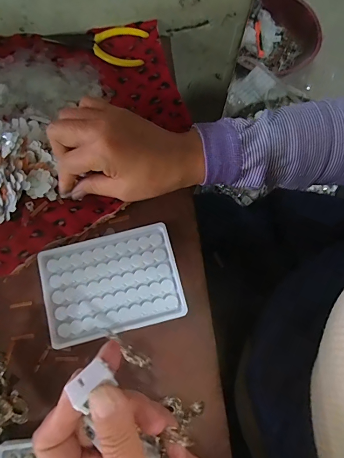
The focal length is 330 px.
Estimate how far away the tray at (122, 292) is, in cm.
32.4
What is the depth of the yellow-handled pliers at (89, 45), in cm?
39.3
